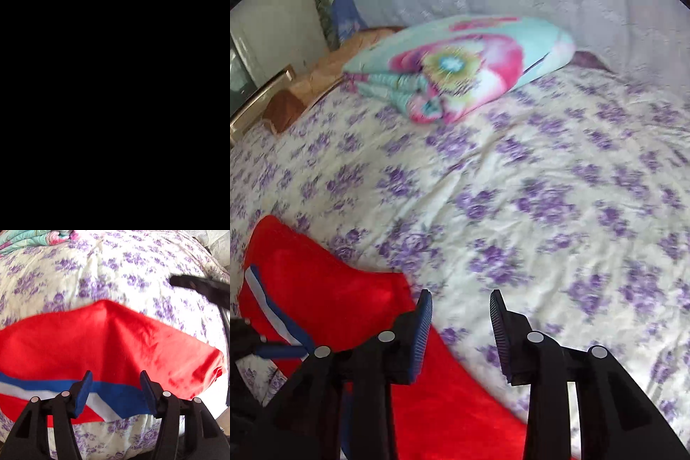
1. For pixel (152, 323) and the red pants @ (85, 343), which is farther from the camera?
It's pixel (152, 323).
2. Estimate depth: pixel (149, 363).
About 17.6 centimeters from the camera.
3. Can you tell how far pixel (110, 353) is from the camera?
16.2 centimeters.
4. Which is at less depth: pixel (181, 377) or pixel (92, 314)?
That would be pixel (92, 314).
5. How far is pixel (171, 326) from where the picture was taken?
Depth: 20.6 centimeters.
